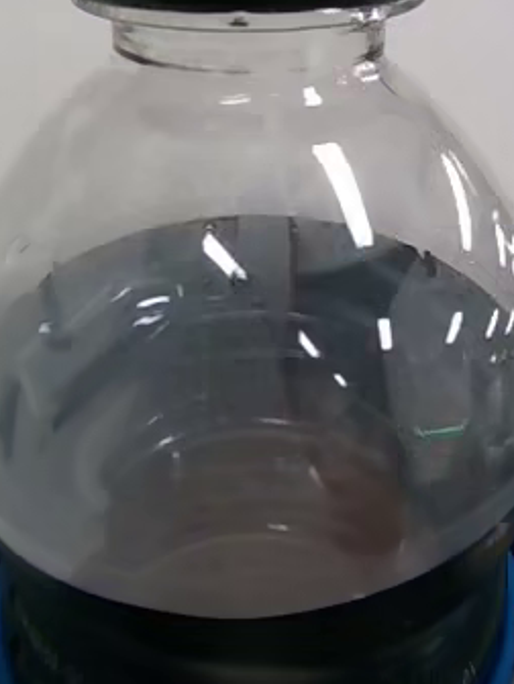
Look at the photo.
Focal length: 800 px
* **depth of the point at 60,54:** 31.1 centimeters.
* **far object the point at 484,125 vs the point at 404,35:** The point at 484,125.
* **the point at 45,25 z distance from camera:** 30.1 centimeters.
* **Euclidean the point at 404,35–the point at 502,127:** 16.0 centimeters.
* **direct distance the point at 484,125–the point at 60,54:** 36.2 centimeters.
